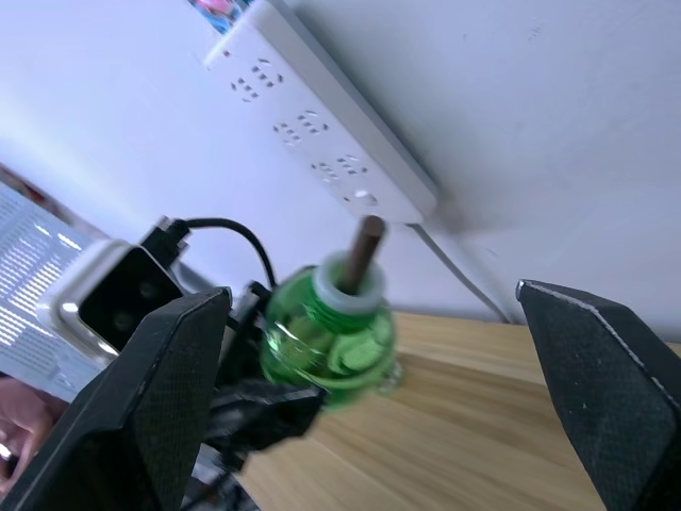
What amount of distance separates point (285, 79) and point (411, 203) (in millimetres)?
115

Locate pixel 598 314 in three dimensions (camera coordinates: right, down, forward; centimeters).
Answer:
(4.7, 1.1, 7.4)

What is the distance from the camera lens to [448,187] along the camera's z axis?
304 mm

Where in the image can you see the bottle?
(329,331)

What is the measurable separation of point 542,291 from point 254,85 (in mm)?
233

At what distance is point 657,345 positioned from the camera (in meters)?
0.067

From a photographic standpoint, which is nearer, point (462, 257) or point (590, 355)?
point (590, 355)

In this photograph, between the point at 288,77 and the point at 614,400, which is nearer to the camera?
the point at 614,400

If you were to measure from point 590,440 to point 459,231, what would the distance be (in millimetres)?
278

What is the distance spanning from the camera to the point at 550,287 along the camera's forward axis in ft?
0.304

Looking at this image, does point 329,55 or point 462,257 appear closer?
point 329,55

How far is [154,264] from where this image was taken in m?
0.178

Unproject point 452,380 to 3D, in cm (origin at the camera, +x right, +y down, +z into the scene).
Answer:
(11.9, 13.5, 43.3)

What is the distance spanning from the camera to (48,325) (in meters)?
0.157

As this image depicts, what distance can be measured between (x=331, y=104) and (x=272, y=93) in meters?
0.040

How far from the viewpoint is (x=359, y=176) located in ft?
0.961

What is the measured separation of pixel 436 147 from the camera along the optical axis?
0.921 feet

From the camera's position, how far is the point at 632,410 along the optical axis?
2.54 inches
